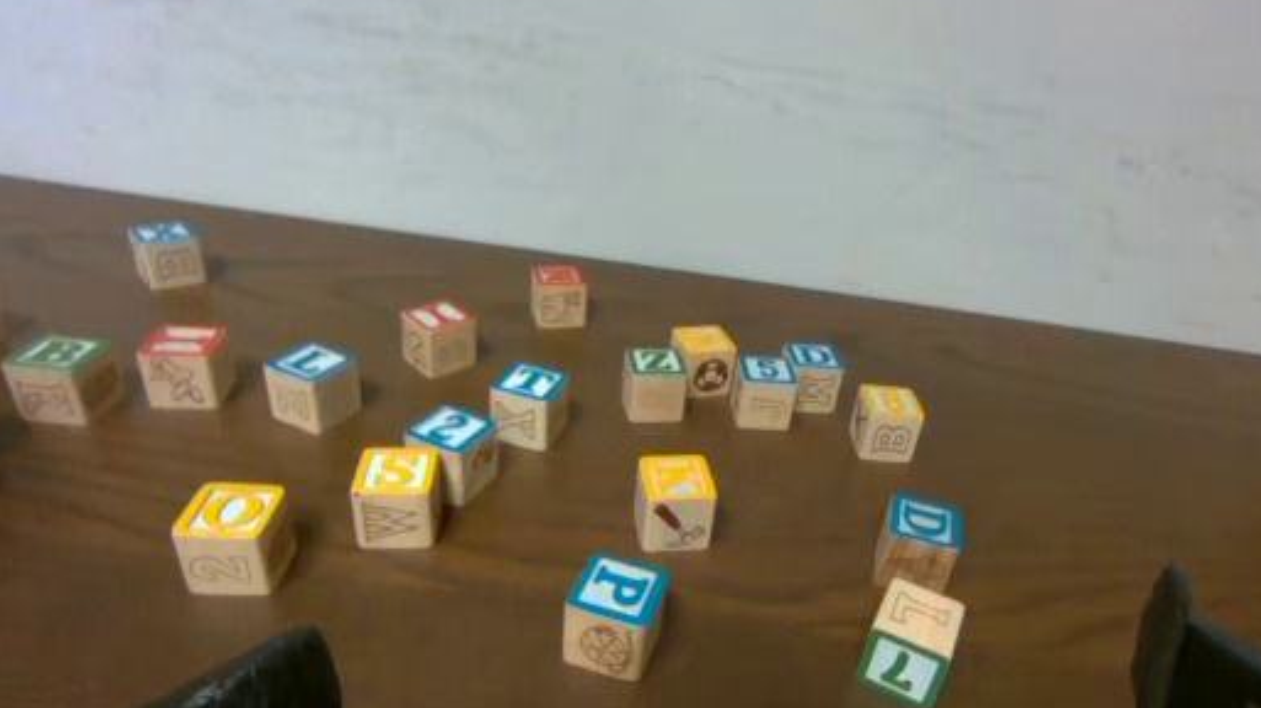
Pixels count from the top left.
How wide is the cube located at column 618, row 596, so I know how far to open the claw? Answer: 1.3 inches
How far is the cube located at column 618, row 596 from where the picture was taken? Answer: 11.1 inches
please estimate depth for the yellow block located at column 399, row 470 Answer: 12.7 inches
